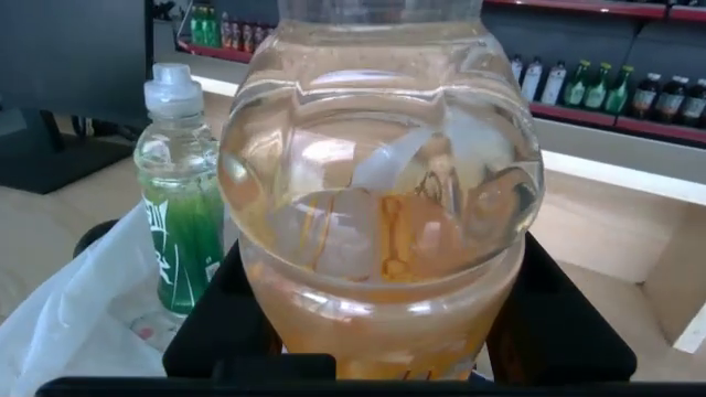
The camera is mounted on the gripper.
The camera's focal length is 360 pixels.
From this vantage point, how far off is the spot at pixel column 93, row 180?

57 cm.

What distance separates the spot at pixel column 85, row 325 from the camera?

29 cm.

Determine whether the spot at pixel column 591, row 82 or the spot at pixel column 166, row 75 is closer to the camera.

The spot at pixel column 166, row 75.

